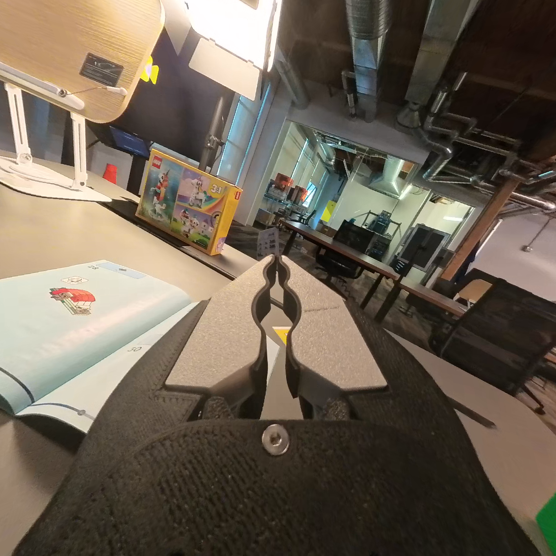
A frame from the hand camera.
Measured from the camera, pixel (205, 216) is 45.1 centimetres away.
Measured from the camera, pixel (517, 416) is 37.0 centimetres away.
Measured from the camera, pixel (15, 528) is 9.3 centimetres away.
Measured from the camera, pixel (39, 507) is 10.0 centimetres away.
